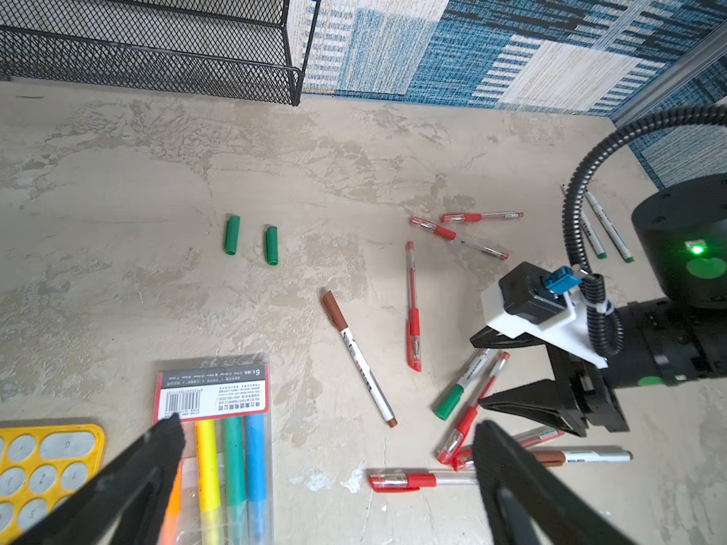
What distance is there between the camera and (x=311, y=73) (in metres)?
0.445

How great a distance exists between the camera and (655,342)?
0.784 feet

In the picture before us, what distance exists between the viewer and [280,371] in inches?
11.42

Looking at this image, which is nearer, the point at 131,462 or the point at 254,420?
the point at 131,462

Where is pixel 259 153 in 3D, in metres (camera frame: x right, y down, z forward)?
(-0.135, -0.143, 0.377)

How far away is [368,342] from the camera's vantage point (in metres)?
0.333

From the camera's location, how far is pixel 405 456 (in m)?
0.303

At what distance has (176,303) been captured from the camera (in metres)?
0.278

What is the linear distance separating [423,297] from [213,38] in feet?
1.254

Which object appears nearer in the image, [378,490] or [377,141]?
[378,490]

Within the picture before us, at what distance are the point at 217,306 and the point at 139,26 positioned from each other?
313mm

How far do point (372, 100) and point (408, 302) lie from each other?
1.066 feet

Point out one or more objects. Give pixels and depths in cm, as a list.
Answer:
- desk (96,212): 28.2 cm
- highlighter pack (228,453): 24.1 cm

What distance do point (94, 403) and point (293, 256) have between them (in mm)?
213

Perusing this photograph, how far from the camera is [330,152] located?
41.8cm

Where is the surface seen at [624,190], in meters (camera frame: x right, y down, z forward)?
(0.488, -0.147, 0.632)

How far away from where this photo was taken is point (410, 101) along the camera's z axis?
1.771 ft

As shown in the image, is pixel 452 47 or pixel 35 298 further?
pixel 452 47
